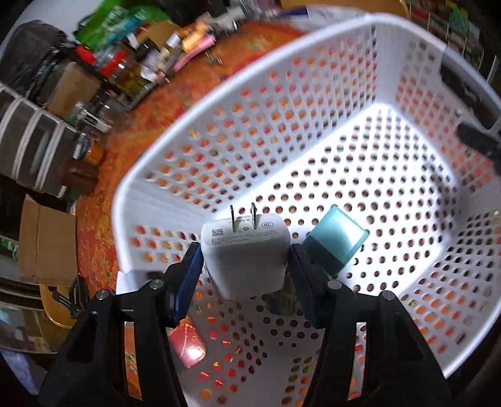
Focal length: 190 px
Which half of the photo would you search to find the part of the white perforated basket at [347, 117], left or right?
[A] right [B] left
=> [A] right
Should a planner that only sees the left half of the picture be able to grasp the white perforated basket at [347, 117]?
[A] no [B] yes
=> [A] no
